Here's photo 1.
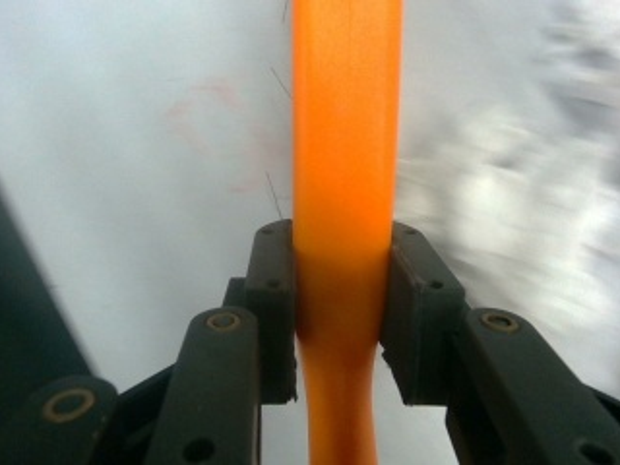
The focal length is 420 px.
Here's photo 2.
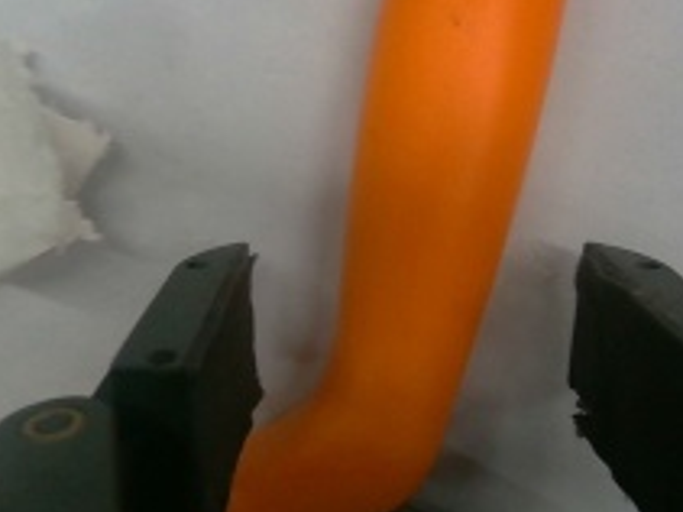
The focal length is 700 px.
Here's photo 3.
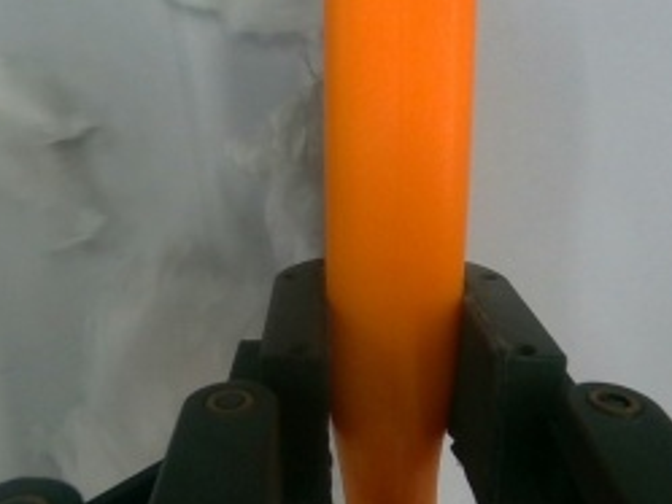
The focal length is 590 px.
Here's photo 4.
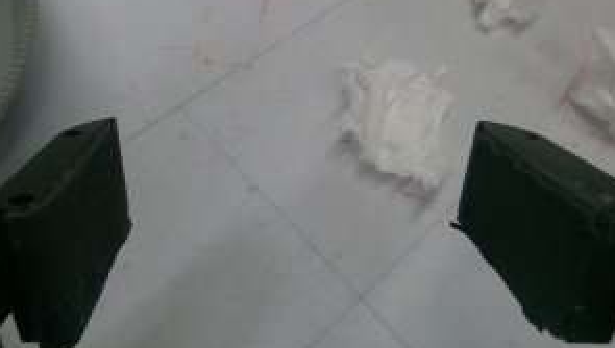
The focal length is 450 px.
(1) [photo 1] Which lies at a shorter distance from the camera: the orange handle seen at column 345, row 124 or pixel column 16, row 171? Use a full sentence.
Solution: Comparing the orange handle seen at column 345, row 124 with pixel column 16, row 171, the nearer to the camera is the orange handle seen at column 345, row 124.
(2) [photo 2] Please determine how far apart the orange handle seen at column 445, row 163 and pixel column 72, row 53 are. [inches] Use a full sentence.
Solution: Measured in 3D, the distance from the orange handle seen at column 445, row 163 to pixel column 72, row 53 is 2.4 inches.
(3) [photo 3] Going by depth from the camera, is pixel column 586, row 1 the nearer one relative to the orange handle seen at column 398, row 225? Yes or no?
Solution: no
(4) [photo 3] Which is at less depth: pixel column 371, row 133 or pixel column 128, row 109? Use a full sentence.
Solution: Measured from the camera, the closer of pixel column 371, row 133 and pixel column 128, row 109 is pixel column 371, row 133.
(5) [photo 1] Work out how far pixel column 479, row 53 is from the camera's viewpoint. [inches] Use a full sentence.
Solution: The depth at pixel column 479, row 53 is 6.1 inches.
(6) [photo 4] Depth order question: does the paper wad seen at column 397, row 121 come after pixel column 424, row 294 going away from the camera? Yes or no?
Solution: yes
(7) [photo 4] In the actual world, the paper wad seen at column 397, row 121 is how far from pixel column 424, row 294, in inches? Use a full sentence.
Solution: Pixel column 424, row 294 lies at a distance from the paper wad seen at column 397, row 121 of about 2.5 inches.
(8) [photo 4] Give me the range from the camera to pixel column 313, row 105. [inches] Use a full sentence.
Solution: The distance from the camera to pixel column 313, row 105 is 6.7 inches.
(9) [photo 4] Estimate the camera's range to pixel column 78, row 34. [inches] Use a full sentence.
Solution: The camera is separated from pixel column 78, row 34 by 6.7 inches.
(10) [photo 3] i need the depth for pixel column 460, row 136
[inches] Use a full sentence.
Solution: The depth at pixel column 460, row 136 is 3.4 inches.
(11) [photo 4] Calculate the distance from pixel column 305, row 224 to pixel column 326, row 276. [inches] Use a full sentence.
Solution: Pixel column 305, row 224 and pixel column 326, row 276 are 0.7 inches apart.
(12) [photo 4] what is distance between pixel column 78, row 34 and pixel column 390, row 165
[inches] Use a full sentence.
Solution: A string stretched from pixel column 78, row 34 to pixel column 390, row 165 would measure 5.1 inches.
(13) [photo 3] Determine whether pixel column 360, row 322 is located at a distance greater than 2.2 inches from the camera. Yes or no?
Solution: yes
